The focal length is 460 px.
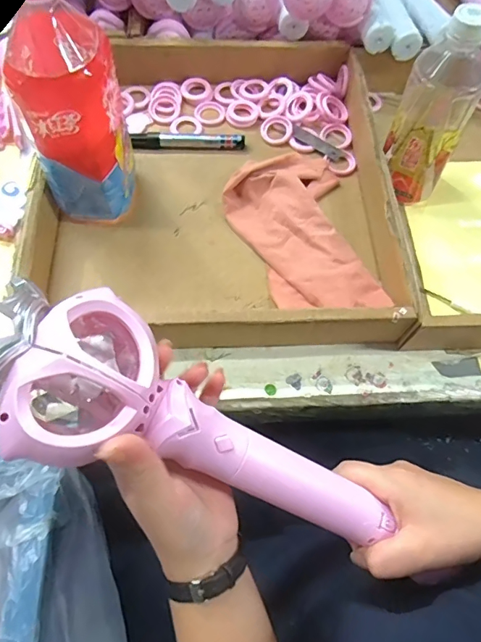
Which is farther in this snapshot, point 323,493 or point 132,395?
point 323,493

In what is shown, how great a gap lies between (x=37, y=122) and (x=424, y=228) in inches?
15.45

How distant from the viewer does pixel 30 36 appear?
393 mm

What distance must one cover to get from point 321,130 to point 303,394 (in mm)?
329

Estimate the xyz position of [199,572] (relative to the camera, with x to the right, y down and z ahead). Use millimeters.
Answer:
(-25, 152, 272)

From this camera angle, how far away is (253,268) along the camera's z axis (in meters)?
0.472

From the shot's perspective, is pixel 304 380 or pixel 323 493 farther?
pixel 304 380

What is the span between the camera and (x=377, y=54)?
1.810ft

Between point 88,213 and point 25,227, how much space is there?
6.9 cm

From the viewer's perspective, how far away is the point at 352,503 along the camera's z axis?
31.1cm

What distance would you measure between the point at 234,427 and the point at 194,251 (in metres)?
0.239

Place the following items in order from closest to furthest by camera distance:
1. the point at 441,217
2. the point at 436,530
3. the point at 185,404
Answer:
1. the point at 185,404
2. the point at 436,530
3. the point at 441,217

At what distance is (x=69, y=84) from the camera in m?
0.350

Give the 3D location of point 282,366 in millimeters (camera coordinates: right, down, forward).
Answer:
(40, 43, 431)

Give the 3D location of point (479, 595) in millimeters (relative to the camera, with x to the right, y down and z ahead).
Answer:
(142, 163, 266)

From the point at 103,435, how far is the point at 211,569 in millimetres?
115

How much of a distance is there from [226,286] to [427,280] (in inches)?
8.84

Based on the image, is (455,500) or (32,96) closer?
(455,500)

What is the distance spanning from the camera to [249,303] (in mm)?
460

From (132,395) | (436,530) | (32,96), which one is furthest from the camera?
(32,96)

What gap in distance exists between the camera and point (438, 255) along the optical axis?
496 millimetres

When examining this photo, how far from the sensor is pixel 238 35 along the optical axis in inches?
22.33

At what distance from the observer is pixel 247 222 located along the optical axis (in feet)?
1.601
